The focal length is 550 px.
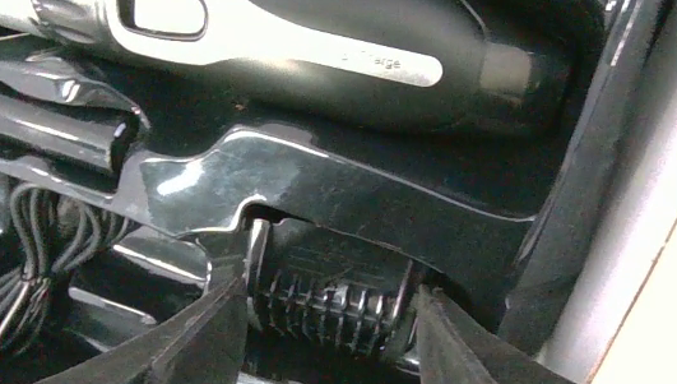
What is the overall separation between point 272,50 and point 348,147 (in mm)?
25

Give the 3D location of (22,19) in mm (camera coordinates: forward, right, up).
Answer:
(139, -77, 42)

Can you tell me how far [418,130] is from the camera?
116 mm

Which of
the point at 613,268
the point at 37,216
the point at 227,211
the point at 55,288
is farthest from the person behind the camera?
the point at 55,288

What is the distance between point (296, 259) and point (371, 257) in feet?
0.06

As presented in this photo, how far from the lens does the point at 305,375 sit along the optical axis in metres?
0.14

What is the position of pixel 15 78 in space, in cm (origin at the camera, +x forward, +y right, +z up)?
(14.0, -8.0, 2.8)

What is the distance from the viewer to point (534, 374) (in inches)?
3.25

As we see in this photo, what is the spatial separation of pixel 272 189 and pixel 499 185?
49 mm

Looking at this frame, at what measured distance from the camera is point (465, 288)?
0.386 feet

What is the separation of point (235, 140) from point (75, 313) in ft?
0.41

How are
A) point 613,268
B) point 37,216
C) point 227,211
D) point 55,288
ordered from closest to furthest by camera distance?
point 613,268
point 227,211
point 37,216
point 55,288

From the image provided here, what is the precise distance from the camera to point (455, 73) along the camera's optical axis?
10.7 centimetres

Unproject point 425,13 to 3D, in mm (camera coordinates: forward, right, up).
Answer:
(107, 17, 34)

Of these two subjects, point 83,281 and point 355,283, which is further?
point 83,281

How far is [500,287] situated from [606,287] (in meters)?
0.02

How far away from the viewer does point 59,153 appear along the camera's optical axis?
14.7cm

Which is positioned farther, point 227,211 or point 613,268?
point 227,211

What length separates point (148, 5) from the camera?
122mm

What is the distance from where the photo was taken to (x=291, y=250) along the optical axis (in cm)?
13.9

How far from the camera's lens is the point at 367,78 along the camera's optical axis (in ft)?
0.37

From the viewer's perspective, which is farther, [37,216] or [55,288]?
[55,288]
